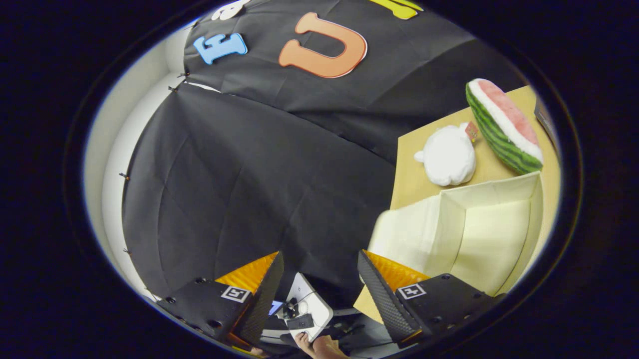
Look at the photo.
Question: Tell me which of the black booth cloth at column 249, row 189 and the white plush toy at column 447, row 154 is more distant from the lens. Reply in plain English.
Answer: Of the black booth cloth at column 249, row 189 and the white plush toy at column 447, row 154, the more remote from the camera is the black booth cloth.

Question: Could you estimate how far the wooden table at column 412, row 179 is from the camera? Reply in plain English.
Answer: Relative to the camera, the wooden table at column 412, row 179 sits at a depth of 483mm.

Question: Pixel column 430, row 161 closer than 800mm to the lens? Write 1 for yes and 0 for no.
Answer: 1

